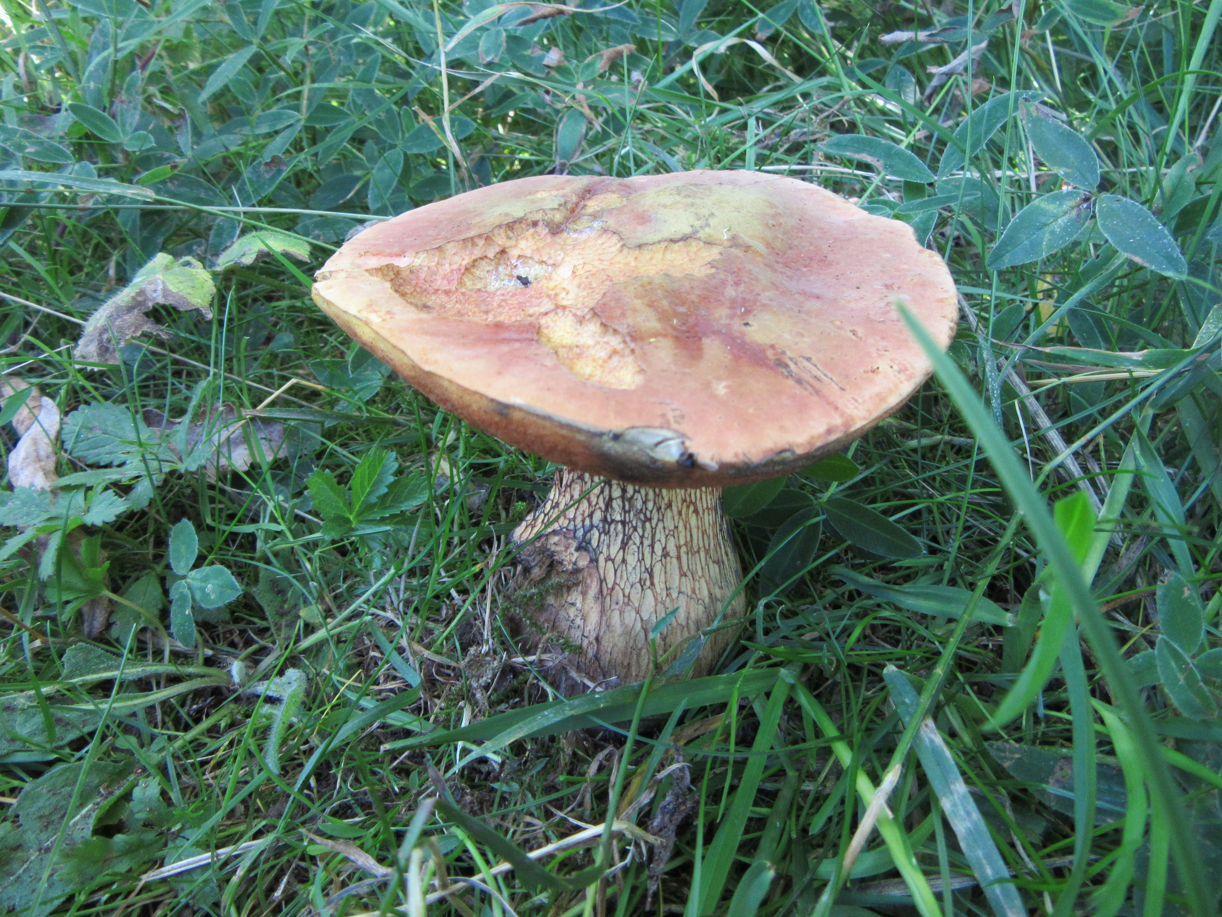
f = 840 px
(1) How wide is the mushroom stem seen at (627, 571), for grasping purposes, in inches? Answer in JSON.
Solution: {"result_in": 2.0}
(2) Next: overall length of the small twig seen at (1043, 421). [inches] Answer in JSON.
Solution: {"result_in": 2.8}
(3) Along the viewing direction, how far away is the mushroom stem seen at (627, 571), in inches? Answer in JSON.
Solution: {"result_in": 7.5}
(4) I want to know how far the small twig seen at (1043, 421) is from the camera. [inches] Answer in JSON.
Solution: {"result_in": 8.2}
